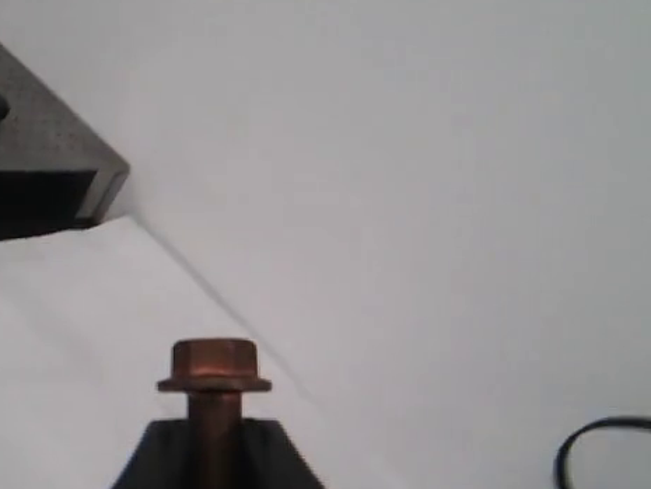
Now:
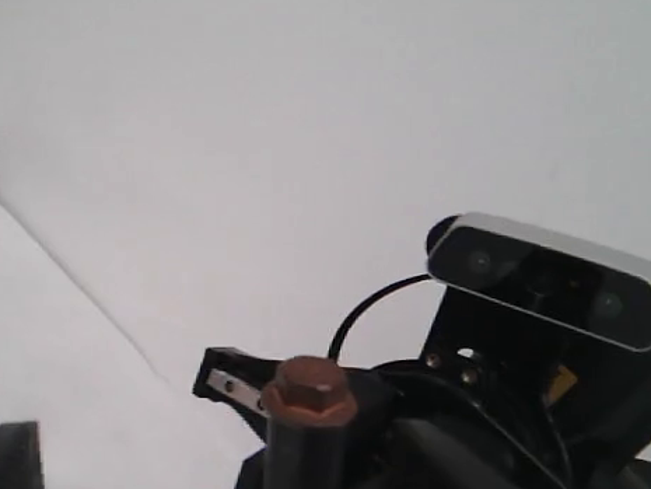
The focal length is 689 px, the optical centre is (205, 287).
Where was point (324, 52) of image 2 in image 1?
out of view
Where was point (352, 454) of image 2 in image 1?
moved
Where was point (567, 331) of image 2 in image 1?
moved
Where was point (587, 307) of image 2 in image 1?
moved
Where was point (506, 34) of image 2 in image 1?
out of view
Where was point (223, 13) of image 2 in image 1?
out of view
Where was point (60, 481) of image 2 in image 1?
hidden
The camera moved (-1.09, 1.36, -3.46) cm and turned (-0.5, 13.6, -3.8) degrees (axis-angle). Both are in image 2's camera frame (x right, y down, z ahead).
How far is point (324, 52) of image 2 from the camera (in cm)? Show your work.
Same point in image 1: out of view, so can't triangulate
Depth ≈ 70.6 cm
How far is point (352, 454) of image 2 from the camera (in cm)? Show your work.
Same point in image 1: it moved, so can't triangulate
Depth ≈ 20.6 cm
